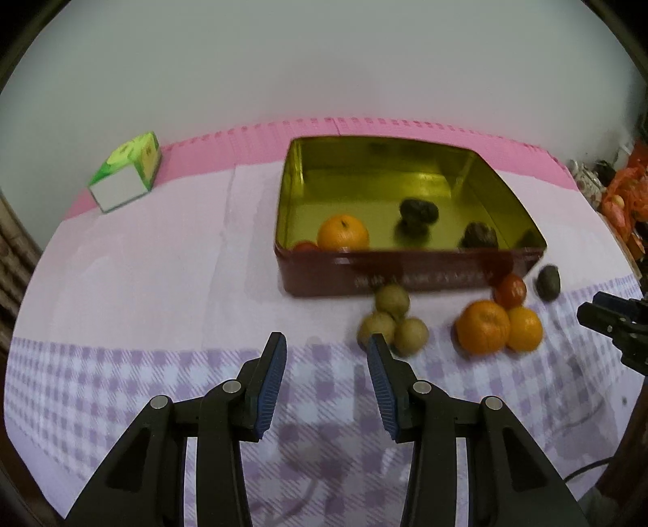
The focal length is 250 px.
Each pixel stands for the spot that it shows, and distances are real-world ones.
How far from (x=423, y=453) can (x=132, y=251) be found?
306 mm

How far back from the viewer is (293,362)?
16.0 centimetres

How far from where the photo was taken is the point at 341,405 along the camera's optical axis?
0.143m

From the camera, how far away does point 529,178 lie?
327 millimetres

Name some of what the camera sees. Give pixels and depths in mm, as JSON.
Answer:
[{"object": "red tin", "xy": [405, 276], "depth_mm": 171}, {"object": "green-and-white box", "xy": [126, 178], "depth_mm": 253}, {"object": "tomato", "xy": [510, 291], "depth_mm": 161}]

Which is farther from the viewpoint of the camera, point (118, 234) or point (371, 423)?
point (118, 234)

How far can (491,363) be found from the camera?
0.501 ft

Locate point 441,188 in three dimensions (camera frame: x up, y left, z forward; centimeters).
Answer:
(10.7, -14.7, 27.6)

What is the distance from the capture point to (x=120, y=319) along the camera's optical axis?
0.172m

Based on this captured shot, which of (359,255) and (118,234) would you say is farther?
(118,234)

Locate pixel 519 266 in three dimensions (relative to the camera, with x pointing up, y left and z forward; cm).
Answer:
(0.6, -16.9, 16.8)

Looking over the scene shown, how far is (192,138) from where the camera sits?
384 millimetres

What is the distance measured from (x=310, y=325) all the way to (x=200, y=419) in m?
0.120

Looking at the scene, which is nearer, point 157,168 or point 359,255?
point 359,255

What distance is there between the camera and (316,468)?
0.118 meters

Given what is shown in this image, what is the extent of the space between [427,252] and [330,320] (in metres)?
0.083

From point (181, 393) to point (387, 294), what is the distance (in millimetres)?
163

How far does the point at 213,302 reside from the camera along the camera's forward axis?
0.186 m
